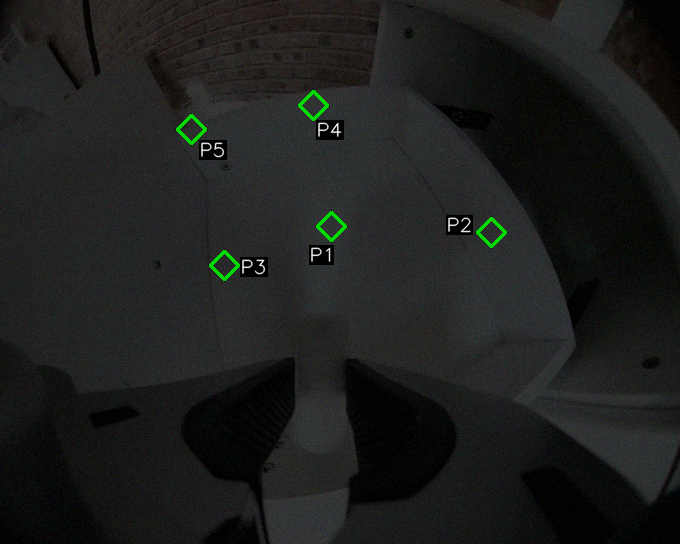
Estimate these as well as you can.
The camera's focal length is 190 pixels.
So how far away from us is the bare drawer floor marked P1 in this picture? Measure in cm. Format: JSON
{"answer_cm": 20.1}

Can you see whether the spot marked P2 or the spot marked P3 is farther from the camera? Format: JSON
{"answer": "spot marked P3"}

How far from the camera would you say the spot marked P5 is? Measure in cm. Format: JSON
{"answer_cm": 14.1}

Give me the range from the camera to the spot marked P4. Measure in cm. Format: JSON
{"answer_cm": 17.3}

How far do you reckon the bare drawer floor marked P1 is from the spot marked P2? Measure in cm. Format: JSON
{"answer_cm": 16.6}

